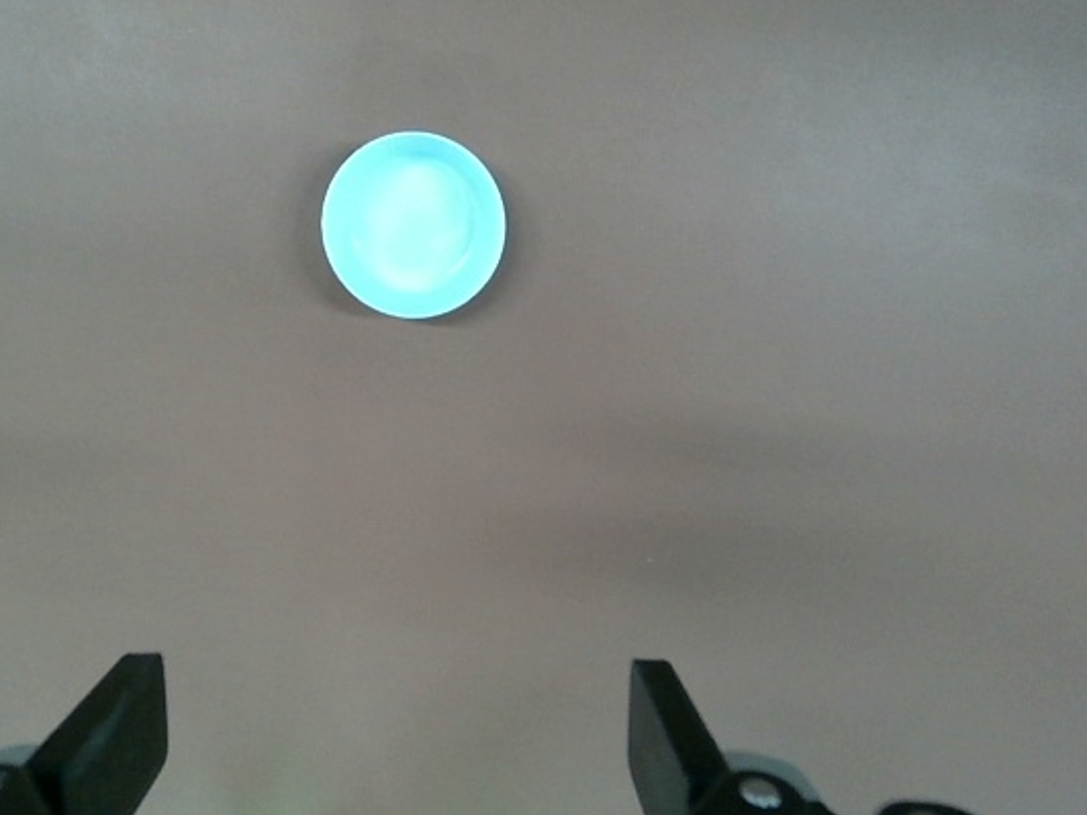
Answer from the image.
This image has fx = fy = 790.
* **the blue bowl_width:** 12.1 centimetres
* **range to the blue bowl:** 55.5 centimetres
